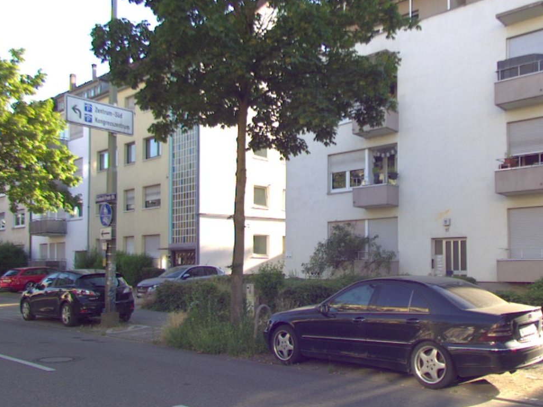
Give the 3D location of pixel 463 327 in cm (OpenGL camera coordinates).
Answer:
(241, -151, -678)

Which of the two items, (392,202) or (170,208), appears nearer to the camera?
(392,202)

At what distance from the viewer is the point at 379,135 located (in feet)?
72.5

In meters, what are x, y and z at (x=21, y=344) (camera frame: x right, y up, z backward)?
(-4.71, -2.62, -10.93)

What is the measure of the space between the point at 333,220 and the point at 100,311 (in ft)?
37.9

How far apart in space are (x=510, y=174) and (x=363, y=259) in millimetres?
6879

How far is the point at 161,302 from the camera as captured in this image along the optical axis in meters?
19.1

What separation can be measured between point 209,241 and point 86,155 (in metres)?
13.8

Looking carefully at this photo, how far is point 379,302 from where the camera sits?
7710mm

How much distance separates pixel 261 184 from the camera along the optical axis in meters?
32.4

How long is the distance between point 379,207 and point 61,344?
13.8 metres

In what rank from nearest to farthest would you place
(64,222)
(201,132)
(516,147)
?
(516,147)
(201,132)
(64,222)

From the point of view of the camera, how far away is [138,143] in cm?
3385

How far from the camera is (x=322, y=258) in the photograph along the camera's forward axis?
22113 millimetres

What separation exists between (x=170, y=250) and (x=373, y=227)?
13.0 m

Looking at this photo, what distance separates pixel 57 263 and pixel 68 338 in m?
29.5

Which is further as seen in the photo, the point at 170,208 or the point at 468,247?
the point at 170,208

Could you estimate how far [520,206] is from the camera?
17765 mm

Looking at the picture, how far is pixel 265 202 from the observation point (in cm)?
3269

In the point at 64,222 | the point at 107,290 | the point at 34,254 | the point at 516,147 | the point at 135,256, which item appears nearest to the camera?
the point at 107,290

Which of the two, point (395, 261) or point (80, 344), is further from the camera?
point (395, 261)

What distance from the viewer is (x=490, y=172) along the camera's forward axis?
1860cm

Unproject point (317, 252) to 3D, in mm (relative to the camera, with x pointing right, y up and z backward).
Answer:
(2009, -2031, -23945)
